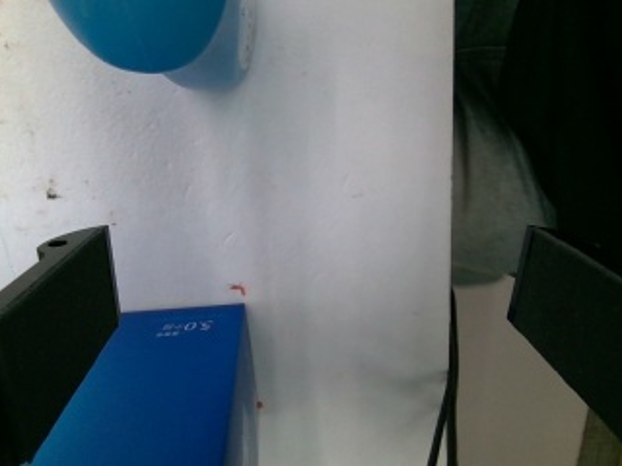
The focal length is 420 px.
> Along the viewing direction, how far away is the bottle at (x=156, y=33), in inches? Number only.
4.0
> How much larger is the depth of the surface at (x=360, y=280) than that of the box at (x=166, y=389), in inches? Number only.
3.6
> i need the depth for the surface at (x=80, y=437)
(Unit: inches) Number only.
6.9
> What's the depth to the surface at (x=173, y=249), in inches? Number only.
10.8
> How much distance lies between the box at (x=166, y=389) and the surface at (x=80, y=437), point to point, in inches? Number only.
1.6
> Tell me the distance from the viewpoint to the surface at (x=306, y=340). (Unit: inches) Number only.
11.9
